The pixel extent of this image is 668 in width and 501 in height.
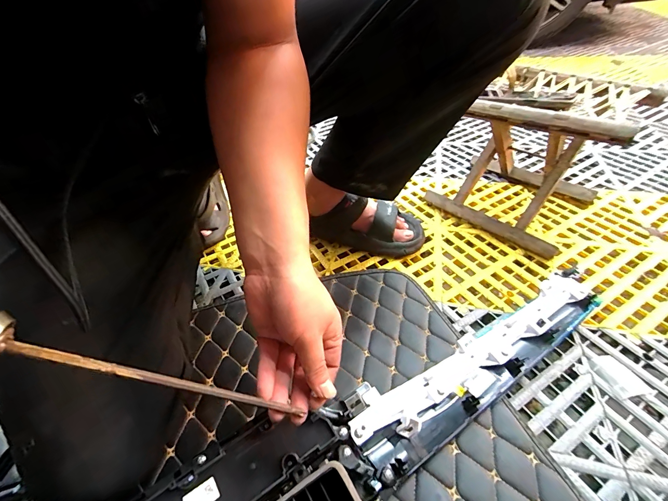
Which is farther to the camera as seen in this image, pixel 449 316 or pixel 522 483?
pixel 449 316

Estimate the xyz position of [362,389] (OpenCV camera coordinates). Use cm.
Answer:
(3.5, 17.6, 40.3)

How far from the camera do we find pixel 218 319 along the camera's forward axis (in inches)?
20.57

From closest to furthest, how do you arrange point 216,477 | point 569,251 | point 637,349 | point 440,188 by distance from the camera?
point 216,477 → point 637,349 → point 569,251 → point 440,188

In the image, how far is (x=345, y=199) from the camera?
0.605 metres

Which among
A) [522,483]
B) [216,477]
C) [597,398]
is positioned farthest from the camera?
[597,398]

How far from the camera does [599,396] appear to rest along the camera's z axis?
42.0 cm

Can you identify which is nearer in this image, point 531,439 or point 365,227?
point 531,439

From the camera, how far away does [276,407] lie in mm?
269

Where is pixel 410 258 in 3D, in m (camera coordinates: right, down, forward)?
(0.148, 0.016, 0.620)

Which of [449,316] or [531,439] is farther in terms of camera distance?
[449,316]

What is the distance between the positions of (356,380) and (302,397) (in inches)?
6.24

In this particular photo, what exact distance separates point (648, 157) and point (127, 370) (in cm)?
119.4

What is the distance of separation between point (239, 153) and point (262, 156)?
0.071ft

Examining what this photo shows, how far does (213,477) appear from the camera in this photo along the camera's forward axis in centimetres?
31.6

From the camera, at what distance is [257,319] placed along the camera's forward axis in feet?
0.979

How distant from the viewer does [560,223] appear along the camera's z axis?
0.667 metres

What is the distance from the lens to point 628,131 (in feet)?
1.372

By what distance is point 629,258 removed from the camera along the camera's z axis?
595mm

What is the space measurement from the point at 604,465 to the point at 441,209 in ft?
1.587

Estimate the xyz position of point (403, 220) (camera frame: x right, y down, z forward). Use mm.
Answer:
(142, -62, 651)

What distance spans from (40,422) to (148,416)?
3.41 inches

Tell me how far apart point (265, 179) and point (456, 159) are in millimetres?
760
